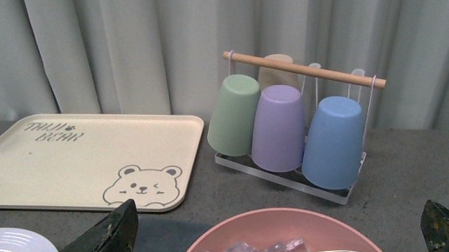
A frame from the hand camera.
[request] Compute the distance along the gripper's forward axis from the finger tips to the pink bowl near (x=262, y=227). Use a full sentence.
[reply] The remaining forward travel before the fingers are even with the pink bowl is 18.8 cm.
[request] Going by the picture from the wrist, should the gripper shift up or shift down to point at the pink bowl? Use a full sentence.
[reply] In image space, the end effector points at the pink bowl after moving down.
